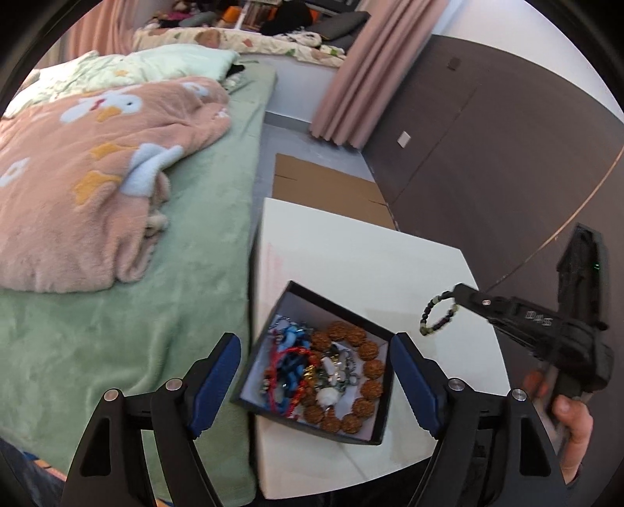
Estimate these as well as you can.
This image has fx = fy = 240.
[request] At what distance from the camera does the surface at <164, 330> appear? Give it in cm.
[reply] 17.9 cm
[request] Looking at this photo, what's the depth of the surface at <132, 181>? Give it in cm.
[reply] 19.9 cm
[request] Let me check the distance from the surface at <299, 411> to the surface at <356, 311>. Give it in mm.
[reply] 141 mm
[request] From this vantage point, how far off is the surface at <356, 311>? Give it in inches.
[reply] 11.0 in
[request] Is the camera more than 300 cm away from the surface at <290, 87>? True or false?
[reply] false
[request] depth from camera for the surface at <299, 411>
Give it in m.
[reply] 0.172 m
